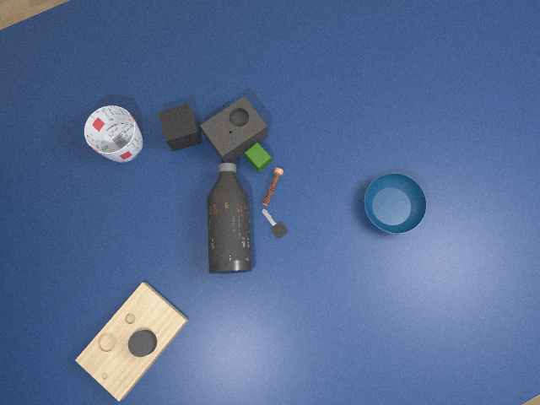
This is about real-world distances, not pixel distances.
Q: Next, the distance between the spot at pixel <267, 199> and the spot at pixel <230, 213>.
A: 85 mm
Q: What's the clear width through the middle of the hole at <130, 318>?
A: 16 mm
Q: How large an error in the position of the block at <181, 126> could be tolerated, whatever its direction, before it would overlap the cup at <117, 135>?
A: 39 mm
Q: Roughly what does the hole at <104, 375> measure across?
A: 10 mm
